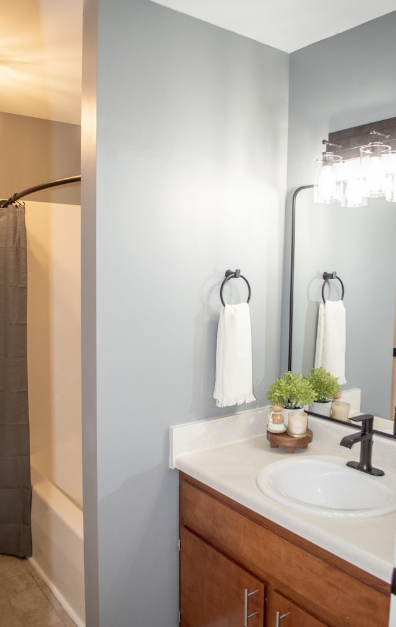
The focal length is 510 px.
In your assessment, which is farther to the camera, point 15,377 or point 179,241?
point 15,377

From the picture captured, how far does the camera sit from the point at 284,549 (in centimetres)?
150

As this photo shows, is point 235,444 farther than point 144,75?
Yes

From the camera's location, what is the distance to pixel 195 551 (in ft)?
6.22

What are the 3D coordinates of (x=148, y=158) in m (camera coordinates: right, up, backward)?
(-0.18, 0.55, -1.83)

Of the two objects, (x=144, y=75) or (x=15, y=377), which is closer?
(x=144, y=75)

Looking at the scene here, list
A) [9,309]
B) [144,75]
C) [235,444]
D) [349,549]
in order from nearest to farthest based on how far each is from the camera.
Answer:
[349,549]
[144,75]
[235,444]
[9,309]

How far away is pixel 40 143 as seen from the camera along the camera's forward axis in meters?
3.19

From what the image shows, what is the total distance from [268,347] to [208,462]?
0.61 metres

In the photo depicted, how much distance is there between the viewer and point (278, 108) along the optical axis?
2199 mm

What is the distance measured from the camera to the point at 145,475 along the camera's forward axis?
74.6 inches

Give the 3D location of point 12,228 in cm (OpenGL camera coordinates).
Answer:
(-98, 44, -268)

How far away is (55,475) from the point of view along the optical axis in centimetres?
315

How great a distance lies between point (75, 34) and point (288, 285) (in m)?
1.39

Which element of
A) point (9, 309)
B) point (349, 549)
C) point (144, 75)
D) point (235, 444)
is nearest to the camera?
point (349, 549)

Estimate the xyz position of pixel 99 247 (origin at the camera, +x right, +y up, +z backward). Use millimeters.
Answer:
(-333, 225, -1733)

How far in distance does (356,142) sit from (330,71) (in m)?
0.35

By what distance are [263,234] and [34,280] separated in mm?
1583

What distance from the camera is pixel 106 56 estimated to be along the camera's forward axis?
170cm

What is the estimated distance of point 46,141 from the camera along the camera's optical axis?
321 centimetres

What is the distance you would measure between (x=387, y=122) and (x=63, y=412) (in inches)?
92.8

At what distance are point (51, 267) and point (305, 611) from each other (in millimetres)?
2295

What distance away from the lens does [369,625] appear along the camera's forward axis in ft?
4.18
